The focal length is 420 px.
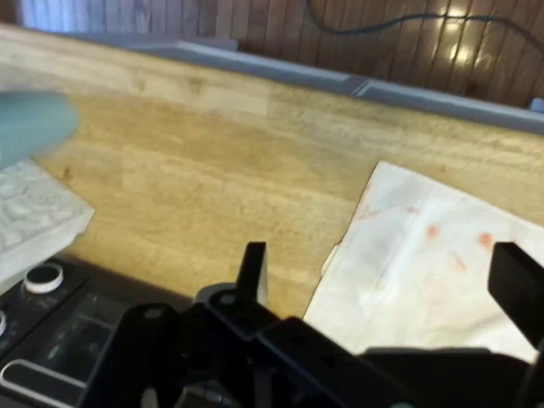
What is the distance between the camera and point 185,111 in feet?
1.609

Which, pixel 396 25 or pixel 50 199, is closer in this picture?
pixel 50 199

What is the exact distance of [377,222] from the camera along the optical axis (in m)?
0.464

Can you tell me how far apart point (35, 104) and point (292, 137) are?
0.286 m

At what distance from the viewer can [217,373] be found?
11.6 cm

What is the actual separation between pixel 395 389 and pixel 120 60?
1.647 ft

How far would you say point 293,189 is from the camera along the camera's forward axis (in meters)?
0.484

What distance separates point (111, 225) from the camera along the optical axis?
59.3cm

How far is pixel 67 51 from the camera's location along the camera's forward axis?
50.8cm

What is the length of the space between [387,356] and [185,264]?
0.510 m

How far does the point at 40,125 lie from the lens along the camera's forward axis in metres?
0.472

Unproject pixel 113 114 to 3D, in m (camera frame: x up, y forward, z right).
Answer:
(0.109, 0.522, -0.192)

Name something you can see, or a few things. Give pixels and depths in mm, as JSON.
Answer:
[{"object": "white cloth", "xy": [426, 277], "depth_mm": 467}]

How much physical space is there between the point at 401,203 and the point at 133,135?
332 mm

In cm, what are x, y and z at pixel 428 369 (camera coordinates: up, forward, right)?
(-3.6, 8.8, 3.4)

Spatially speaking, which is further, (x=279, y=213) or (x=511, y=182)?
(x=279, y=213)

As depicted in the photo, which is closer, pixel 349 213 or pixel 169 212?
pixel 349 213

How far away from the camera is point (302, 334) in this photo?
0.092 meters
